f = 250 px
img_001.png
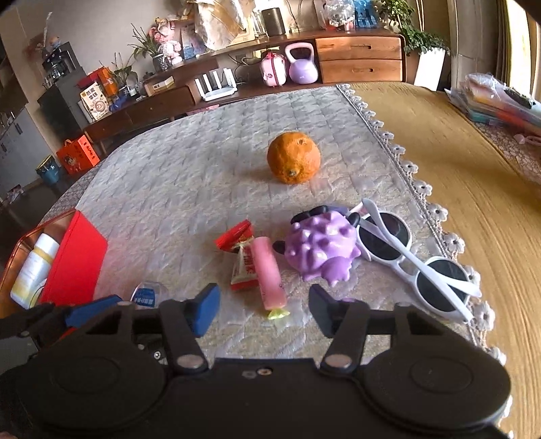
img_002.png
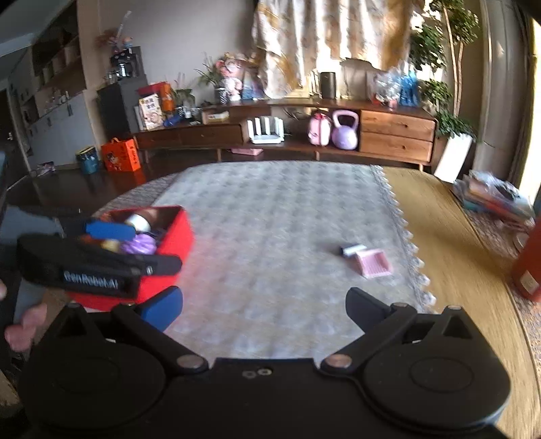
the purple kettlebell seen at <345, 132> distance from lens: 151.4 cm
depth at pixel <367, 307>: 10.5 cm
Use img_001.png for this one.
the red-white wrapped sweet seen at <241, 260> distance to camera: 19.0 cm
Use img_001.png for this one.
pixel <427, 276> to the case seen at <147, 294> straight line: 21.3 cm
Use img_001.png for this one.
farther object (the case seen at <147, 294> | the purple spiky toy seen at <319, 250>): the case
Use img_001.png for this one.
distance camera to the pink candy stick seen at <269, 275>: 17.2 cm
